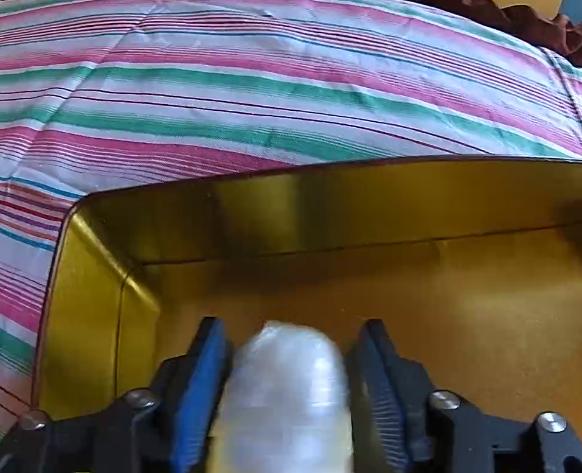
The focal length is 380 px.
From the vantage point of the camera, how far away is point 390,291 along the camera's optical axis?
14.3 centimetres

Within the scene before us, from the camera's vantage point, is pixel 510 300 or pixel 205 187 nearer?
pixel 205 187

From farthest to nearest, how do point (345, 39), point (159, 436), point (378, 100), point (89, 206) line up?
point (345, 39), point (378, 100), point (89, 206), point (159, 436)

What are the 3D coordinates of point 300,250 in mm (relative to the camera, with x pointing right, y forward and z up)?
(4, 150, -6)

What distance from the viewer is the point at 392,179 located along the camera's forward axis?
0.119 metres

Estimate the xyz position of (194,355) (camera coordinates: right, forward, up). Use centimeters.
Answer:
(-2.6, 9.5, -3.2)

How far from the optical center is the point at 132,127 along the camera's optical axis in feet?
0.618

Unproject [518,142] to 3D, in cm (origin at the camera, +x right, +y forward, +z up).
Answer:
(13.6, 18.8, 5.5)

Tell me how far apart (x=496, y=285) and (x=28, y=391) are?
0.679 feet

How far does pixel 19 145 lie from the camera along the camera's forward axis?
7.27 inches

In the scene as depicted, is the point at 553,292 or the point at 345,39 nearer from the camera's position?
the point at 553,292

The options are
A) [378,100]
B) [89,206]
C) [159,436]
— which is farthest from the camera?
[378,100]

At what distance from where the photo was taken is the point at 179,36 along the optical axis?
0.763 feet

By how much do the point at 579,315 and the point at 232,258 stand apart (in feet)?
0.539

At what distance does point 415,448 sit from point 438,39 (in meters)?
0.272

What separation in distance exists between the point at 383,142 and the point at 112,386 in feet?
0.545

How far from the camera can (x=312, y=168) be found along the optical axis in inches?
4.37

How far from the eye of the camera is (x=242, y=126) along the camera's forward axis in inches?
7.37

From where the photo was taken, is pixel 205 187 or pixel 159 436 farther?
pixel 205 187

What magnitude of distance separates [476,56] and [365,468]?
272 millimetres

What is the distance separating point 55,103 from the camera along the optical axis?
20.2 cm

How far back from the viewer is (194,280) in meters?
0.143

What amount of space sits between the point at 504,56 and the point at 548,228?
6.45 inches
